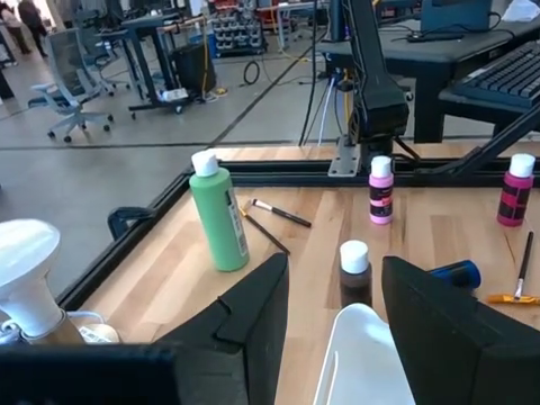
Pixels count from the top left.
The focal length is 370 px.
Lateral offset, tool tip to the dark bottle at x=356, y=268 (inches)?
Right: 1.6in.

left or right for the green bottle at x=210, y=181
Left.

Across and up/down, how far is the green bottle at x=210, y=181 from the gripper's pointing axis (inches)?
Left: 4.7in, down: 2.5in.

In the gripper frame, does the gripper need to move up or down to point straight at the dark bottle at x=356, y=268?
Down.

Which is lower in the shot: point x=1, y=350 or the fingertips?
Point x=1, y=350.

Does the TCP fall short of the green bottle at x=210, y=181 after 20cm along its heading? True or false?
True.

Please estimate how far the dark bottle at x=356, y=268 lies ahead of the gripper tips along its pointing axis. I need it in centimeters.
About 21.4cm.

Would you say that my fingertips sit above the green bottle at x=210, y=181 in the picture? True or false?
False.

